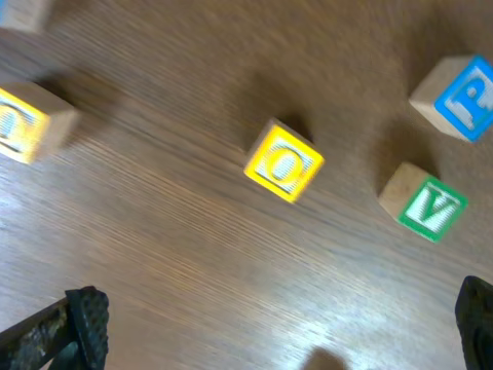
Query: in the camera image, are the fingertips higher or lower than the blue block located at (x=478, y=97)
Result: Lower
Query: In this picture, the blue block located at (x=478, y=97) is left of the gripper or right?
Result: Right
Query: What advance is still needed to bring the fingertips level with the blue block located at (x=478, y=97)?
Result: 9.6 centimetres
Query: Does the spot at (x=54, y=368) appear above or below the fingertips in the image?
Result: Below
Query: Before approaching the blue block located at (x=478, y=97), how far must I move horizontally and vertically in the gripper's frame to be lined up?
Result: Right: 10.2 centimetres, up: 3.9 centimetres
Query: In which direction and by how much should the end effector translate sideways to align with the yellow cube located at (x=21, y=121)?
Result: Left: 12.2 centimetres
